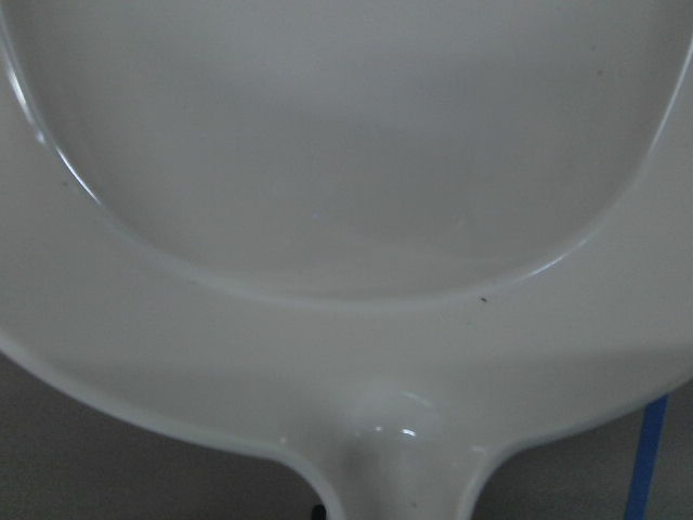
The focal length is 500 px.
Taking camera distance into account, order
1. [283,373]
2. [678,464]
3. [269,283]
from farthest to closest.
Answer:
[678,464] > [269,283] > [283,373]

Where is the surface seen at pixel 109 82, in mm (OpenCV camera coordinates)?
(-77, -59, 164)

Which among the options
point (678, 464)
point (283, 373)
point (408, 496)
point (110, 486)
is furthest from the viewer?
point (678, 464)

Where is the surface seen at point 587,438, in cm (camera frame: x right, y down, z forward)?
(10.5, 7.7, 22.0)

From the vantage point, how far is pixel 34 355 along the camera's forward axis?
13.4cm

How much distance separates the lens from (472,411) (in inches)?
5.51

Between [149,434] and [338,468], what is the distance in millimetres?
99

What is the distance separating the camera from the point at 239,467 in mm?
199

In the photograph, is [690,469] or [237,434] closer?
[237,434]

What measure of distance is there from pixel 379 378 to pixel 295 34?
0.113 metres

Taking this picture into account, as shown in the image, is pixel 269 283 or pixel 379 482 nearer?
pixel 379 482

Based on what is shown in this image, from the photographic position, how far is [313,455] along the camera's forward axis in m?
0.127

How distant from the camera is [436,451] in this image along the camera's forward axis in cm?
13.1

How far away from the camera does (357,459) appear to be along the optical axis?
129mm

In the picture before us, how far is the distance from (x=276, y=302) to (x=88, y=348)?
0.185ft

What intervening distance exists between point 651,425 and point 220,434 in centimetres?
19.7

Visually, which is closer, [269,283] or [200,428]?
[200,428]

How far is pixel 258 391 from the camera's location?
14.0cm

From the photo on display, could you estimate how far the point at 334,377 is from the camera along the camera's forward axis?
147 millimetres

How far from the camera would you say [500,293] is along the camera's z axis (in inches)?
6.72

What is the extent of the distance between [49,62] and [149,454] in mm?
144

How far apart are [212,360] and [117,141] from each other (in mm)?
80

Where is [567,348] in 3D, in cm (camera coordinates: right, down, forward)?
(6.9, 2.7, 15.7)
